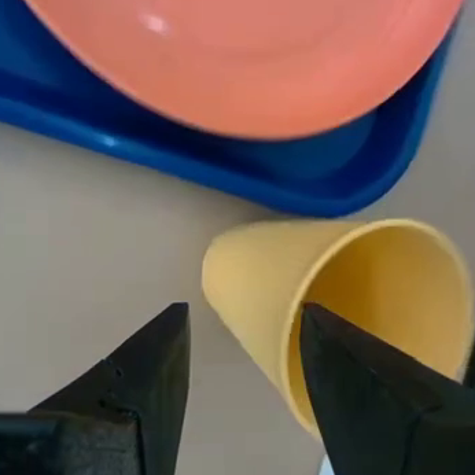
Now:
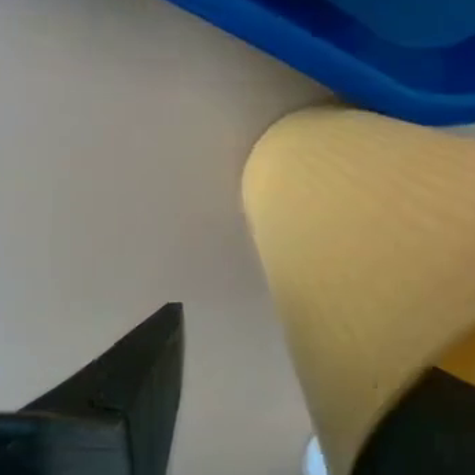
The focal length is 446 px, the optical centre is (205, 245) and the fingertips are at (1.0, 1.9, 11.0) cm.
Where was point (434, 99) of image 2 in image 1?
[327, 202]
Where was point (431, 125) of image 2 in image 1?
[331, 216]
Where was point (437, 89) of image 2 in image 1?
[328, 197]
